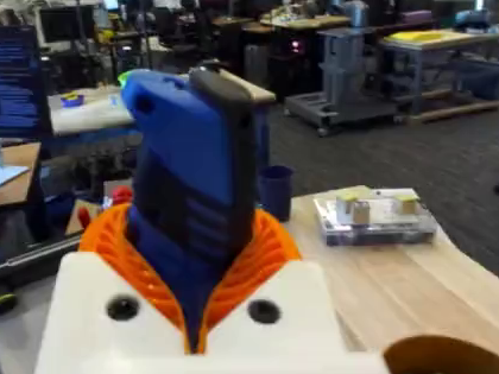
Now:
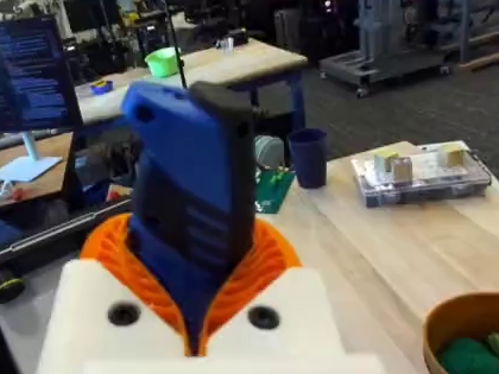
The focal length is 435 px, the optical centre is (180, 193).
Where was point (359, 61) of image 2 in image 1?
[321, 102]
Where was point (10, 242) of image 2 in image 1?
[5, 257]
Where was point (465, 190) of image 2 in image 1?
[415, 237]
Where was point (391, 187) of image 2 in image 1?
[350, 228]
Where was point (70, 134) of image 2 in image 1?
[37, 144]
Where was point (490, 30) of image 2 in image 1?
[439, 87]
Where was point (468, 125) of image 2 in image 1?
[417, 173]
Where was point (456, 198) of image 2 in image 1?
[407, 244]
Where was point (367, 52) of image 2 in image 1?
[329, 95]
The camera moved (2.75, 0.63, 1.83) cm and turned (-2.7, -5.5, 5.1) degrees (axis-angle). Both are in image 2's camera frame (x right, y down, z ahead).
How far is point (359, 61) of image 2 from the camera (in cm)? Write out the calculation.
Match in image 1: (321, 102)
Lens distortion: small
Without the rotation = (321, 102) rotated by (2.7, 5.5, -5.1) degrees = (361, 62)
Parallax in x = 361 - 359 = 2 px, too small to triangulate
Depth by eye: about 375.2 cm
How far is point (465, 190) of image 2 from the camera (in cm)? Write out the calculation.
Match in image 1: (415, 237)
Lens distortion: small
Without the rotation = (415, 237) rotated by (2.7, 5.5, -5.1) degrees = (474, 194)
Parallax in x = 474 - 465 = 9 px, too small to triangulate
Depth by eye: about 71.5 cm
